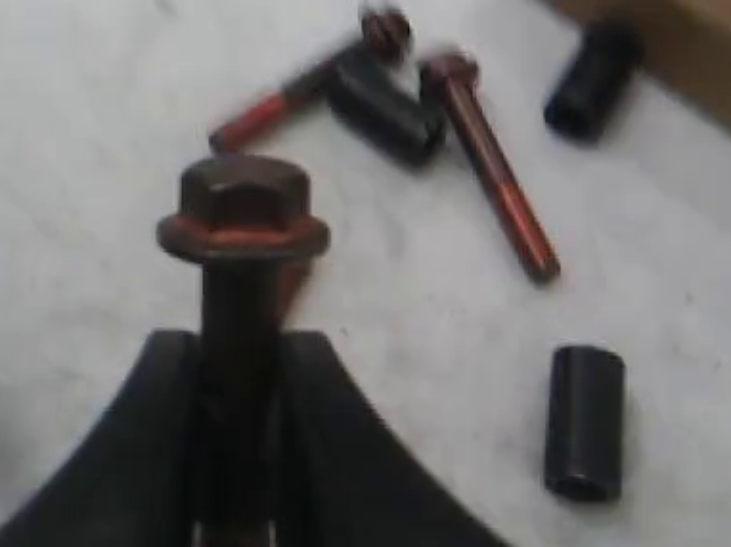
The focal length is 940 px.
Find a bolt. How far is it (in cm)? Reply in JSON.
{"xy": [450, 73], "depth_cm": 28.5}
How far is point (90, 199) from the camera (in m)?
0.282
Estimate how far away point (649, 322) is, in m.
0.257
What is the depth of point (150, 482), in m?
0.081
